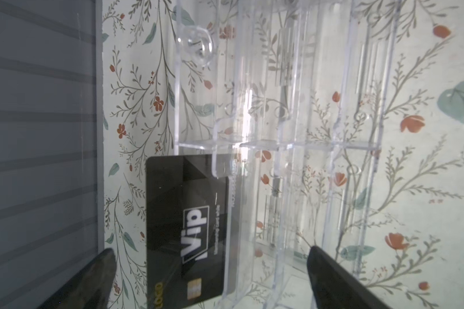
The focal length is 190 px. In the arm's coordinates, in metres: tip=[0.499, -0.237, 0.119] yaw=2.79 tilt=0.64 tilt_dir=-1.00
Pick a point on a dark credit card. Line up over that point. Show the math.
Dark credit card: at (186, 204)
Going straight down, the gripper lands at: (265, 194)
Offset right in the image: about -0.016 m
Offset up in the image: about 0.021 m (measured parallel to the ground, though from here the point appears below the landing spot)
Image right, in the arm's axes = (cos(yaw), sin(yaw)) = (cos(2.79), sin(2.79)) = (-0.939, 0.344)
Image up, in the arm's axes = (-sin(yaw), cos(yaw)) = (-0.344, -0.939)
Move = offset right * image right + offset up * image up = -0.016 * (-0.939, 0.344) + 0.021 * (-0.344, -0.939) = (0.008, -0.025) m
Goal = tip + move = (0.499, -0.237) + (0.008, -0.025) = (0.507, -0.262) m
Length of the move = sqrt(0.008^2 + (-0.025)^2) = 0.026 m
Lined up before moving (within 0.02 m)? 0.026 >= 0.02, so no
